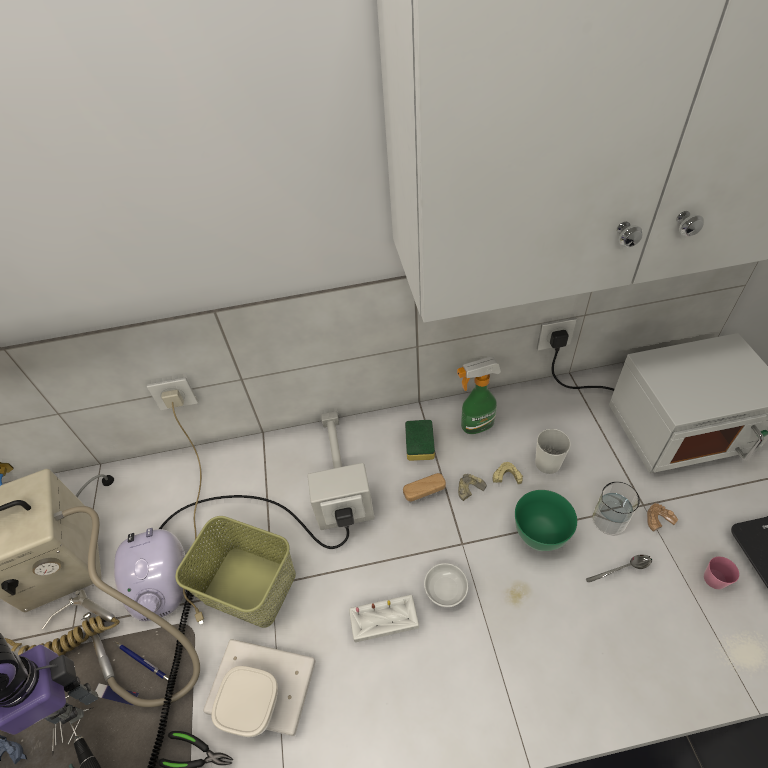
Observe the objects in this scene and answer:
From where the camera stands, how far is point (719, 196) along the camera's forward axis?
0.812 meters

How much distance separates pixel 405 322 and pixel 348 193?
327mm

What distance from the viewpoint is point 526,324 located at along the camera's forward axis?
1.276 m

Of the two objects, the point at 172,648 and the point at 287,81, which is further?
the point at 172,648

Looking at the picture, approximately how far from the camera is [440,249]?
787 millimetres

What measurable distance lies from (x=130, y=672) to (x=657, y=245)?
1.179 meters

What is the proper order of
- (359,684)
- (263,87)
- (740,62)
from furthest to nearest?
(359,684) → (263,87) → (740,62)

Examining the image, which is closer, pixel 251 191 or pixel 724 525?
pixel 251 191

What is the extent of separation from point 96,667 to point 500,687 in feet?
2.455

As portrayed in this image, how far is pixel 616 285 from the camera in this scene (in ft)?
2.976

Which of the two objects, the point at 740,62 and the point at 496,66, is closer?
the point at 496,66

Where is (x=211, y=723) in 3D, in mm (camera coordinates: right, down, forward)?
(-302, 594, 979)

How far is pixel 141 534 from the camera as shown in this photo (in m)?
1.127

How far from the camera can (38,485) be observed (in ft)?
3.555

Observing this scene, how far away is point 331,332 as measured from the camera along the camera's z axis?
1.181 metres

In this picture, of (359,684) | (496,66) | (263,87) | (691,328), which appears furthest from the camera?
(691,328)

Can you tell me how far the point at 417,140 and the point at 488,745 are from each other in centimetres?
94.0

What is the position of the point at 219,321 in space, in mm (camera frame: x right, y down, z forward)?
(-324, -123, 1102)

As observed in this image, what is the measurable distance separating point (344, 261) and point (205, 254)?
0.252 meters

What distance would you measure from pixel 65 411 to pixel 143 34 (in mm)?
791

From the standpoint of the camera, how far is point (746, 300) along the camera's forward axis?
1.374m

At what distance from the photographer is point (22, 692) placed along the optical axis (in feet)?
2.617

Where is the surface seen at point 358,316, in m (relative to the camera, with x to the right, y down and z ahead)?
(-0.053, -0.140, 1.162)
